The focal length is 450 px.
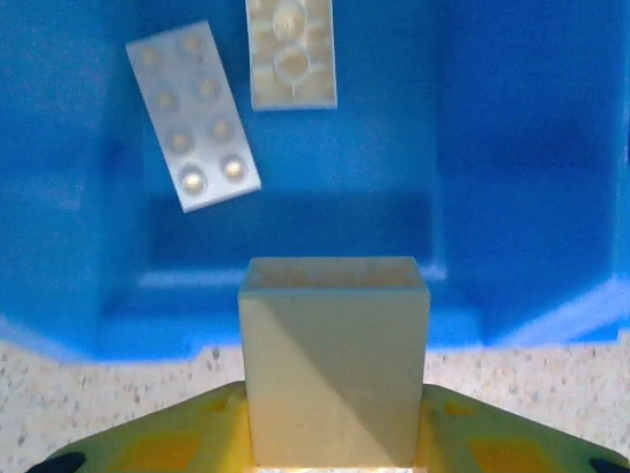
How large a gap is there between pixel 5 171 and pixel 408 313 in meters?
0.10

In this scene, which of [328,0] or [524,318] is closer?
[524,318]

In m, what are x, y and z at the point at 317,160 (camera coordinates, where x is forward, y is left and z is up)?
(0.196, -0.001, 0.033)

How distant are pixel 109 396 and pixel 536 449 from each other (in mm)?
191

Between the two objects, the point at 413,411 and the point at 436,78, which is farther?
the point at 436,78

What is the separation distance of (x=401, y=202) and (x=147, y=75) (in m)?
0.11

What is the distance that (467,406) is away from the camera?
78 mm

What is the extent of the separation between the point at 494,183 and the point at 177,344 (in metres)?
0.12

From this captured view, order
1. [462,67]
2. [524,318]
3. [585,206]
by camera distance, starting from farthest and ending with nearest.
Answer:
1. [462,67]
2. [524,318]
3. [585,206]

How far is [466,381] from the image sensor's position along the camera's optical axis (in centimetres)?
21.5

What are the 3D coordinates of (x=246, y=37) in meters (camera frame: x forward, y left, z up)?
(0.185, 0.028, 0.081)

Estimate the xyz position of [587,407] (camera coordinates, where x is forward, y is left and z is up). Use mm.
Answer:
(221, -139, -87)

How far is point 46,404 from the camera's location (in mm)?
202

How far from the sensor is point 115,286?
166 millimetres

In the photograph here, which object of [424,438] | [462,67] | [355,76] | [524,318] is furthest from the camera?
[355,76]

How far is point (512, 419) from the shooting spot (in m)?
0.07

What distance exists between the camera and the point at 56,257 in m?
0.13

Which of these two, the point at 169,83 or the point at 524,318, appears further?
the point at 169,83

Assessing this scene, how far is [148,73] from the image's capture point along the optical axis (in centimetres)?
16.7

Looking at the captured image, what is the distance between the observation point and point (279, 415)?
81 mm

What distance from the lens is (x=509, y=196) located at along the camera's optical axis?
0.13 m

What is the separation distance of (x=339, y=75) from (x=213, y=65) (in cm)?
5.4

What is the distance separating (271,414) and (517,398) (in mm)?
181
